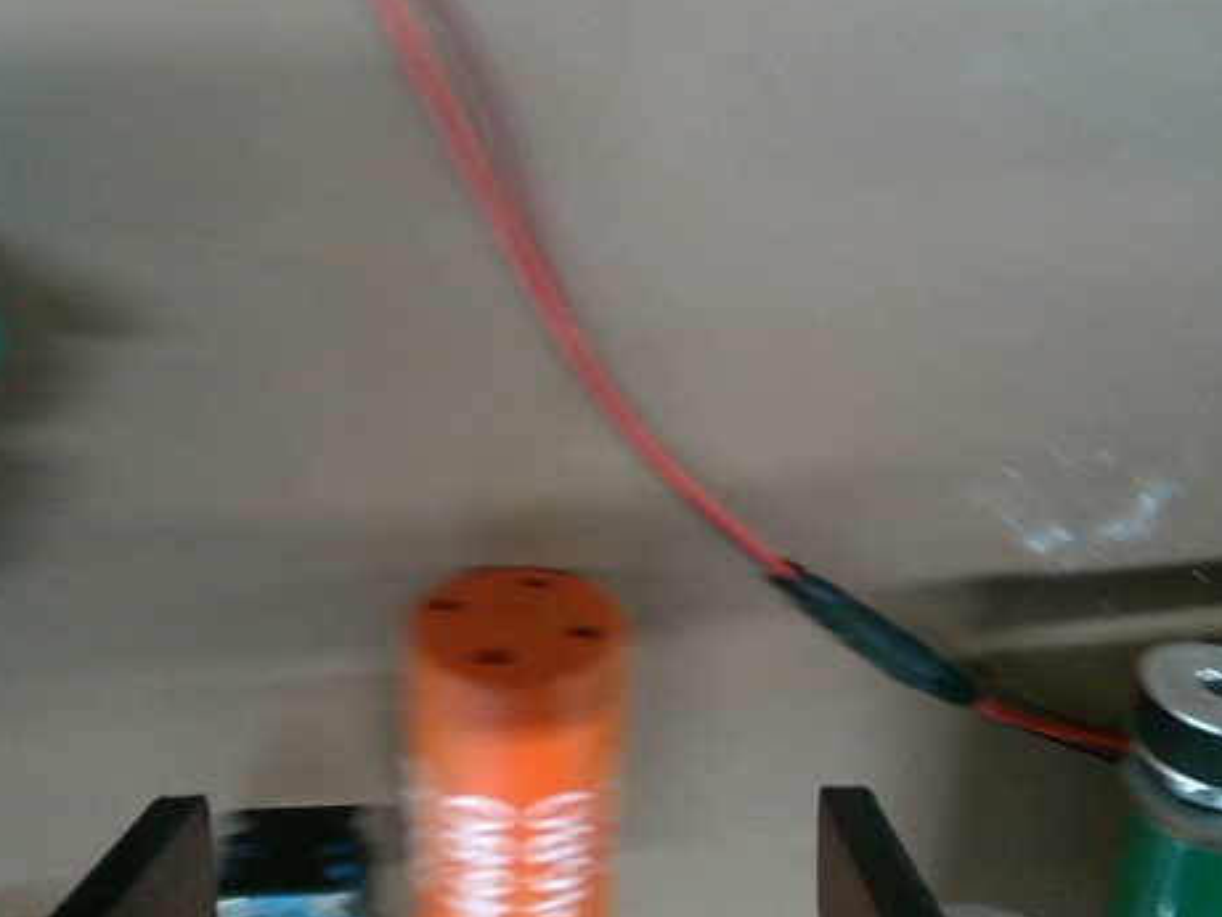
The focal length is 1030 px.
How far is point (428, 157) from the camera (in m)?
0.20
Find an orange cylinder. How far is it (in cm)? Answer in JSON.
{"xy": [515, 650], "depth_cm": 20.8}
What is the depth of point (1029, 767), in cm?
26.6
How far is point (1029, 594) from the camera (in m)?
0.25
